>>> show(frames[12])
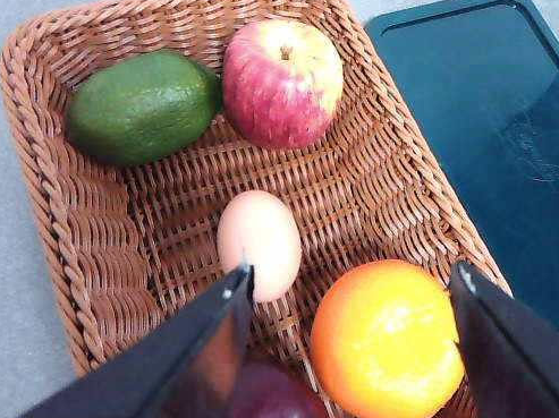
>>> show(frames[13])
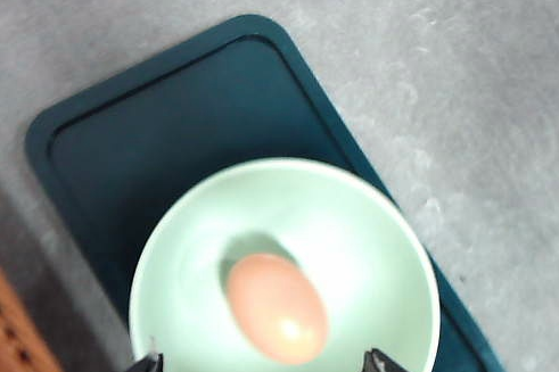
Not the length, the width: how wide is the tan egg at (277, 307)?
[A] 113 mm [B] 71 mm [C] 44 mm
[C]

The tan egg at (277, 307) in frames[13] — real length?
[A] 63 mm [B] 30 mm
[A]

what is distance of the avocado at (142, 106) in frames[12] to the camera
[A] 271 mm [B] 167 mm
[A]

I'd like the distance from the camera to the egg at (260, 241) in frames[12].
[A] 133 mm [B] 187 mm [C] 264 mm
[C]

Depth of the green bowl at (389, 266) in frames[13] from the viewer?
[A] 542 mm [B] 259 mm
[B]

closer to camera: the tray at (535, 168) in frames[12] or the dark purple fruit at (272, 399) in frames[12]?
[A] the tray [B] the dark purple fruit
[B]

